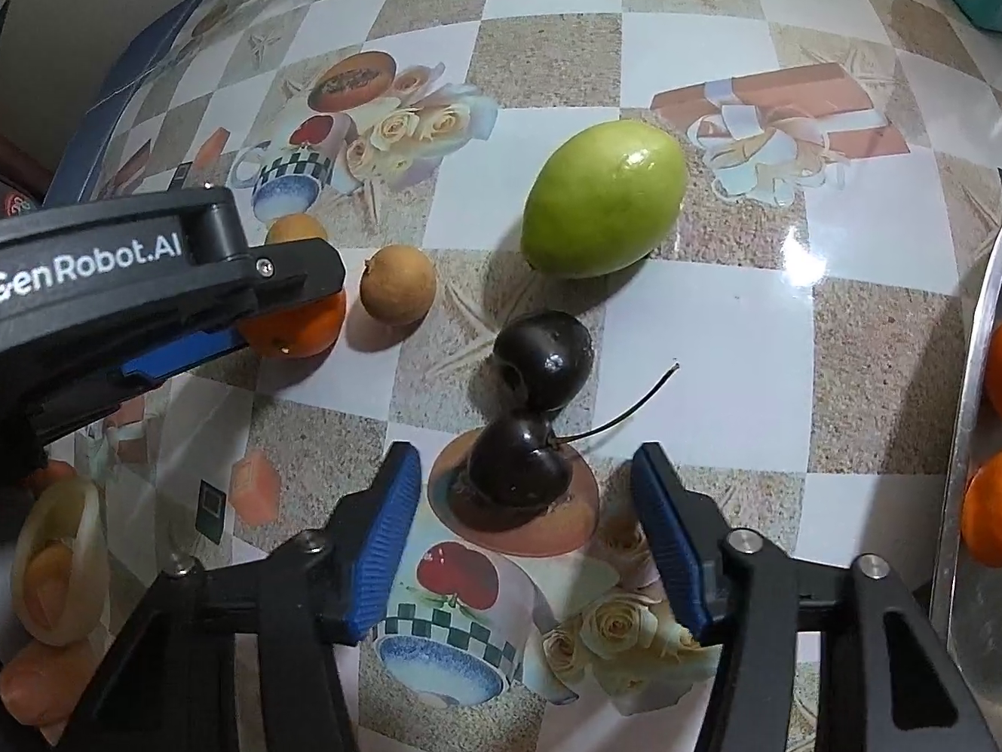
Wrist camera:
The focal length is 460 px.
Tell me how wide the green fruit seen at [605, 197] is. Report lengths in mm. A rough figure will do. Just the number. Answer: 40
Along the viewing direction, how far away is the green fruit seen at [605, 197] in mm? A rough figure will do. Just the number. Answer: 113
